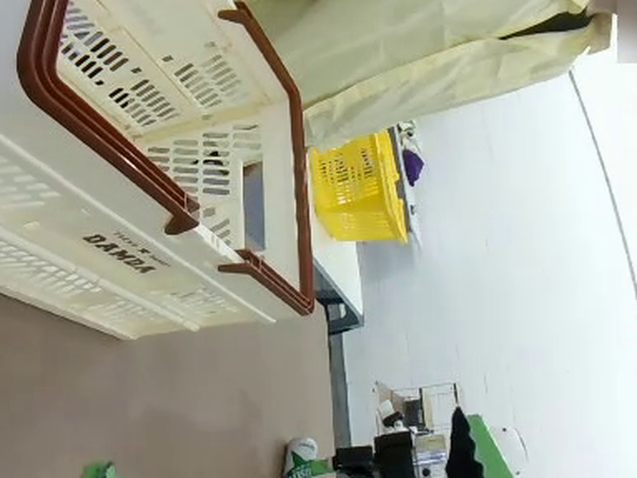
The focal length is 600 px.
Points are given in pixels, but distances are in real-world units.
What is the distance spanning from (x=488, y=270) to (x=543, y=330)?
636mm

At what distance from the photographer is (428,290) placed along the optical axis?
471.7 cm

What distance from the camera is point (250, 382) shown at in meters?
0.897

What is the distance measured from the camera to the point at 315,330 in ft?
4.196

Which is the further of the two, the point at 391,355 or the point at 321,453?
the point at 391,355

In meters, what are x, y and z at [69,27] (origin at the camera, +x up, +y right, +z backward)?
(0.199, -0.222, -0.498)

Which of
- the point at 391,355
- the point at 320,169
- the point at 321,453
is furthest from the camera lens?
the point at 391,355

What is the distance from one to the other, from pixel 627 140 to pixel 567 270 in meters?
1.193

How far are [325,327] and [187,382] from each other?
0.681 m

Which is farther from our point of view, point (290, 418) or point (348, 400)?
point (348, 400)

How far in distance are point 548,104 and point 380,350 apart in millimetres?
2487

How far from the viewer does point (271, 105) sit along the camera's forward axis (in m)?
0.633

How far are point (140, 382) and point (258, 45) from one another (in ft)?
1.203

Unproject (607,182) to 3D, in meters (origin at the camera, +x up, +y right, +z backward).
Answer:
(0.484, 2.284, -4.391)

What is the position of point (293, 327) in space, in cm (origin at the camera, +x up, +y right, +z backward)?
(-16.8, -4.7, -114.6)

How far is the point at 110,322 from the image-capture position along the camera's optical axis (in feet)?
1.733

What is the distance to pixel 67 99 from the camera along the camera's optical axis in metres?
0.239

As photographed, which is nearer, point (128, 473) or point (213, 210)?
point (128, 473)

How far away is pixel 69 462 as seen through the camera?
0.469 metres

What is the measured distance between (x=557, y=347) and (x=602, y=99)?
2076 mm

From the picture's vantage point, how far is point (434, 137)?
16.678 ft

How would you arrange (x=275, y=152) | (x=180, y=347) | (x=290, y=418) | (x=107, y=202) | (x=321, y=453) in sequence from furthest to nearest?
(x=321, y=453)
(x=290, y=418)
(x=180, y=347)
(x=275, y=152)
(x=107, y=202)

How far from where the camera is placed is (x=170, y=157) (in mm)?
670
